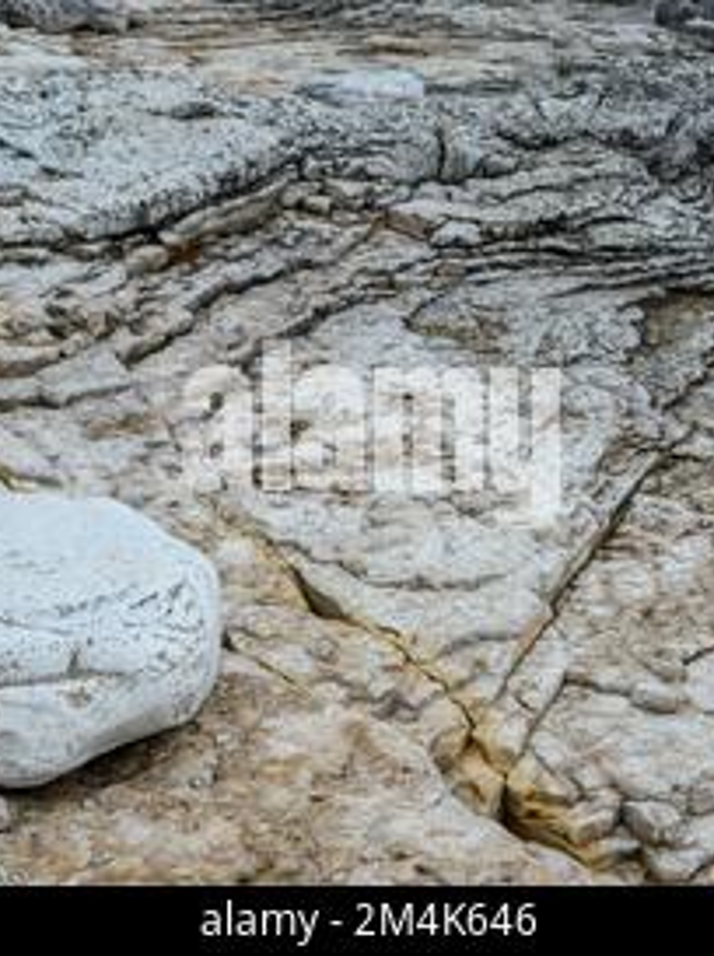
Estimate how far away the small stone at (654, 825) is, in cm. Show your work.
Edges: (624, 822), (684, 822)
True size ≈ 11.8 cm
Apparent size = 684 - 624 = 60 px
Focal length ≈ 1460 px
Distance from the camera = focal length × true size / apparent size = 1460 × 11.8 / 60 = 287.1 cm
